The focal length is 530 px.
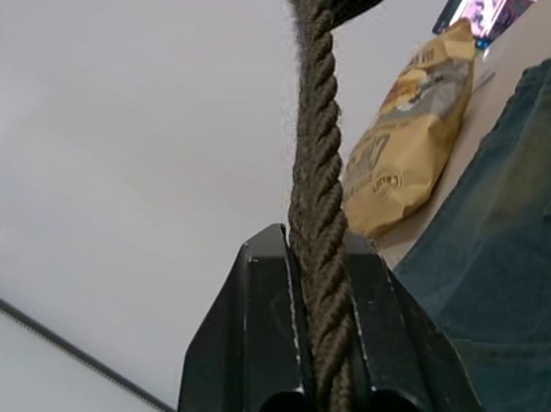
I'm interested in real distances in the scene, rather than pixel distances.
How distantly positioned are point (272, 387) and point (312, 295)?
0.048ft

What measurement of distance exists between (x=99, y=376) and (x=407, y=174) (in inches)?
18.71

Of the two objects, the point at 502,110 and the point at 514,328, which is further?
the point at 502,110

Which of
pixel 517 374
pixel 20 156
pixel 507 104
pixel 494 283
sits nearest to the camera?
pixel 517 374

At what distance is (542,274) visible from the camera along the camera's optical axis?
11.56 inches

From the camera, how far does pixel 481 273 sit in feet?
1.154

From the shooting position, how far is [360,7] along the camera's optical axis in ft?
0.426

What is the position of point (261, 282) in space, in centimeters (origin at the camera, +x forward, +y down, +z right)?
(7.0, 1.0, -0.2)

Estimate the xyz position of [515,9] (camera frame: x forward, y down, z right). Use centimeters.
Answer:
(85.1, -31.8, 38.7)

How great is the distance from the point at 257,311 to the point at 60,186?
79.4 centimetres

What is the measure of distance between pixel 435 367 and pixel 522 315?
9.98 inches

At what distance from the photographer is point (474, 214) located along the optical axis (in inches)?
16.79

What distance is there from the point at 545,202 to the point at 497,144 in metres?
0.136

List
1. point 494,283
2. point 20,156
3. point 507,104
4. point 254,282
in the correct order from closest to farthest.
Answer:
point 254,282 → point 494,283 → point 507,104 → point 20,156

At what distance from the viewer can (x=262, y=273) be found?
72 mm

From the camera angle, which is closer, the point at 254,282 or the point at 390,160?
the point at 254,282

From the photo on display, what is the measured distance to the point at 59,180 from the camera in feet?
2.596

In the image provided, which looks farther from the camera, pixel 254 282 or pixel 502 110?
pixel 502 110

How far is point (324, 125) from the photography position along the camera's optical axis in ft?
0.245

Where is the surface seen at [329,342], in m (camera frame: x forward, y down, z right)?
(0.064, 0.016, 0.006)

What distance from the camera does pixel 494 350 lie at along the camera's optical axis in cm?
29.0

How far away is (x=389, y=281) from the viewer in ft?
0.237

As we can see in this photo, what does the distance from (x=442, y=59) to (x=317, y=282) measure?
1.933 feet
